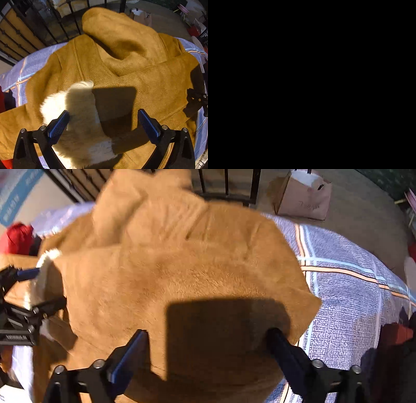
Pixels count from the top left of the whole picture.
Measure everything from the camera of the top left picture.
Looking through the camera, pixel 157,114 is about 11cm away.
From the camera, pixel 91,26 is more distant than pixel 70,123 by 3cm.
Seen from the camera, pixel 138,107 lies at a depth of 12cm.
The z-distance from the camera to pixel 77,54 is 14cm.
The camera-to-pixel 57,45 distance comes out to 21cm.
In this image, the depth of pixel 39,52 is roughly 21cm.
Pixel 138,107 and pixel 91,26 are 17cm apart.
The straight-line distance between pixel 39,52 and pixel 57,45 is 7cm.
